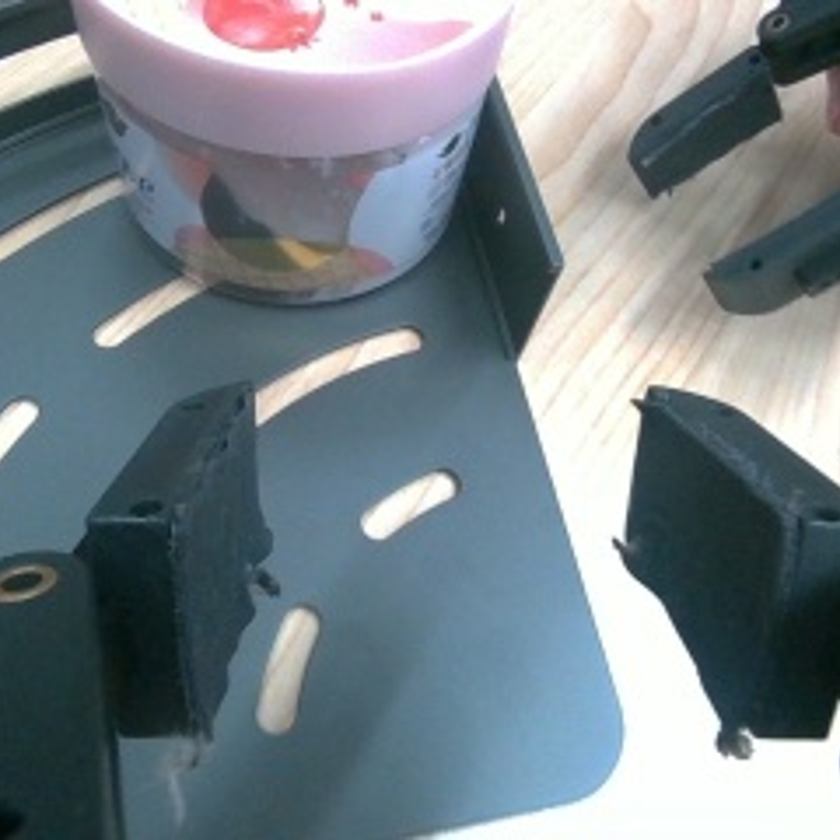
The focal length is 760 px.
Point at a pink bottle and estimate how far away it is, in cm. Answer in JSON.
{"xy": [292, 106], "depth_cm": 14.1}
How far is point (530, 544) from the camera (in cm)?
17.2
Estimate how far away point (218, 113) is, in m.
0.144
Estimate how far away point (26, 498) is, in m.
0.164
